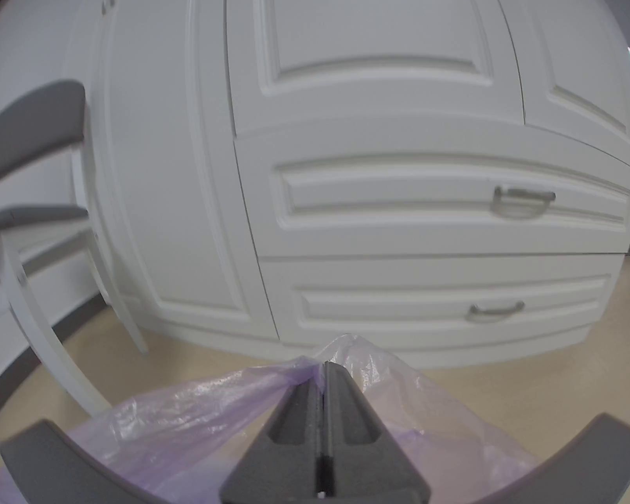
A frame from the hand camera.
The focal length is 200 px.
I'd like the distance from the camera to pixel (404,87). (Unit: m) about 0.186 metres
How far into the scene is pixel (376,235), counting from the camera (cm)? about 26.2 centimetres
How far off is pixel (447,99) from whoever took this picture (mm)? about 179 millimetres
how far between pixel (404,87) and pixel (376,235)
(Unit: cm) about 18.7 centimetres
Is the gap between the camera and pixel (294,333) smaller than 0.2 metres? no
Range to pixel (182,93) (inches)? about 9.3 inches
